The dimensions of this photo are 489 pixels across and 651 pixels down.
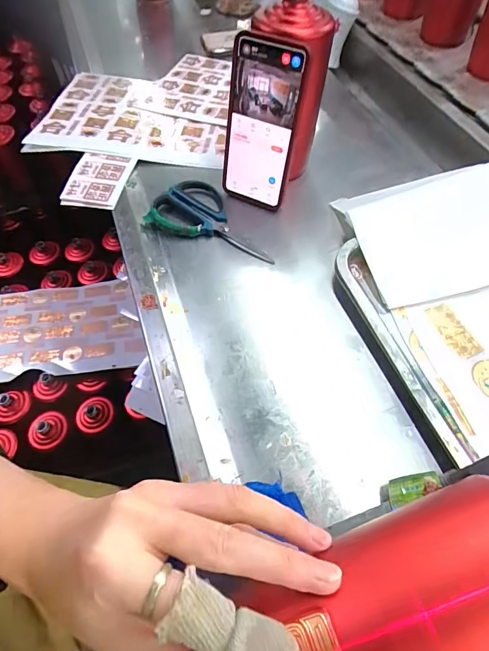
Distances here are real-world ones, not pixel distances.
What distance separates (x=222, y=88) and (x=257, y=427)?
57.8 cm

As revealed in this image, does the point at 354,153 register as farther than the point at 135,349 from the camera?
No

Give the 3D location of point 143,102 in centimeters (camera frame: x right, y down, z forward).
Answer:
(-15.6, -34.3, 60.5)

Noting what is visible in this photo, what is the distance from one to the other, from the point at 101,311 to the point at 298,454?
0.69 meters

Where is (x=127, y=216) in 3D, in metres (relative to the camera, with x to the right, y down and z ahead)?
(-0.140, -0.130, 0.471)

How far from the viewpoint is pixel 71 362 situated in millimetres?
826

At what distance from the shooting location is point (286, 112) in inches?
16.16

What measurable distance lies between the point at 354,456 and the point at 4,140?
105.3cm

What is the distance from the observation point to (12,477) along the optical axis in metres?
0.26

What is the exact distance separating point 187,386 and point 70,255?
0.82 metres

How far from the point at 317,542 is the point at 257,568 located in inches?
1.58

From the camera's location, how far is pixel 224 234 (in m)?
0.46

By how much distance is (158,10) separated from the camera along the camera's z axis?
918mm

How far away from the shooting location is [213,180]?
1.744 ft

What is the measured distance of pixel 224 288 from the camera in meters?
0.42

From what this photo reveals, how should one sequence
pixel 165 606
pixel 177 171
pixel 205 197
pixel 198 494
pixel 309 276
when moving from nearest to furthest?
pixel 165 606 < pixel 198 494 < pixel 309 276 < pixel 205 197 < pixel 177 171

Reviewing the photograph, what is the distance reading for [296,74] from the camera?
15.25 inches

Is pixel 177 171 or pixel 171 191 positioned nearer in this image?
pixel 171 191

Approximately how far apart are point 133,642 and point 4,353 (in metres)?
0.81

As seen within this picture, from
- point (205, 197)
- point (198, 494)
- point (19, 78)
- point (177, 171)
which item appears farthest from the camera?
point (19, 78)

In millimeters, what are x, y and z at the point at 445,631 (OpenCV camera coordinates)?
(86, 131, 168)

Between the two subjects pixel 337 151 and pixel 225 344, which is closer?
pixel 225 344

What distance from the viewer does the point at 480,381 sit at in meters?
0.36
